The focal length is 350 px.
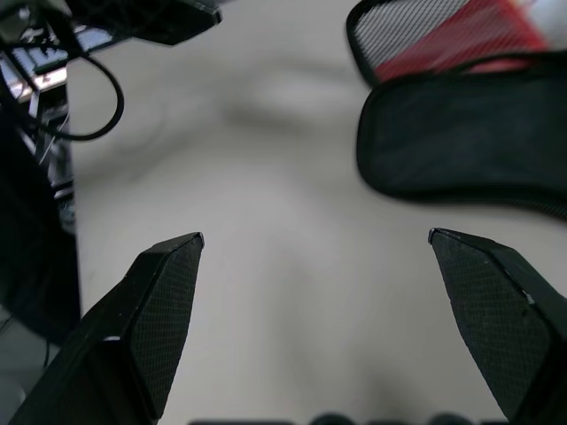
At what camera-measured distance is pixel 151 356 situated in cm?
6.6

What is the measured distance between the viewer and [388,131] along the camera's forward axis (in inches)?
8.95

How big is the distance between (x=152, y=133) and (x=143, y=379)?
261mm

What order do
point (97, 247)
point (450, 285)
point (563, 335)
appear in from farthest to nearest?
1. point (97, 247)
2. point (450, 285)
3. point (563, 335)

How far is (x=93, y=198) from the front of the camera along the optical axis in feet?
0.825

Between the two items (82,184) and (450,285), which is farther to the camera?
(82,184)

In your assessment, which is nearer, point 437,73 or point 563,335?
point 563,335

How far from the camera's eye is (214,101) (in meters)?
0.305

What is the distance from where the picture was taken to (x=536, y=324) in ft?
0.205

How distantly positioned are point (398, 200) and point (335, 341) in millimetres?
91

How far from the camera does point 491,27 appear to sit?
0.250 metres

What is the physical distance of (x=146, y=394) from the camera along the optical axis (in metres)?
0.064

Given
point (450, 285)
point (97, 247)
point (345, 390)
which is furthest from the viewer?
point (97, 247)

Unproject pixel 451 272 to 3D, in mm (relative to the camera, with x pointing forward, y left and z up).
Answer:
(92, -45, -16)

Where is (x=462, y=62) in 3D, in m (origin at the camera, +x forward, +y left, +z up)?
(0.251, -0.133, 0.109)

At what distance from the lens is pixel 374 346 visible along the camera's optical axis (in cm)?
13.5

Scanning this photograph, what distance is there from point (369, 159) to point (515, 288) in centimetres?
15.8

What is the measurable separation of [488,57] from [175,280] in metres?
0.270

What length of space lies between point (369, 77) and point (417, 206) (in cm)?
12.8

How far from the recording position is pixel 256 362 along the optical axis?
0.470 ft

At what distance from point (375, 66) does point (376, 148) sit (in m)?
0.090

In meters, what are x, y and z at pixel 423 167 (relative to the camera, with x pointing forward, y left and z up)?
(0.201, -0.084, 0.025)
